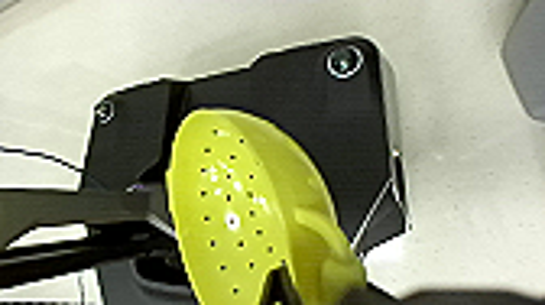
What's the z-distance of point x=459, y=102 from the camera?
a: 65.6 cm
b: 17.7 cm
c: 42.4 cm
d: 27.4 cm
a: 65.6 cm
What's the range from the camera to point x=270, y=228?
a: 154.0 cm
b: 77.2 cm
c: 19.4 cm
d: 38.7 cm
c: 19.4 cm
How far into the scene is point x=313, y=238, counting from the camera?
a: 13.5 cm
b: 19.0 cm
a: 13.5 cm
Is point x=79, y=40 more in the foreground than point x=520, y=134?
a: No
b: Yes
a: No
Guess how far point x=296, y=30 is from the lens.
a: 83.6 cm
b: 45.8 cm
a: 83.6 cm
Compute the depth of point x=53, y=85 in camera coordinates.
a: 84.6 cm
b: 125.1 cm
b: 125.1 cm
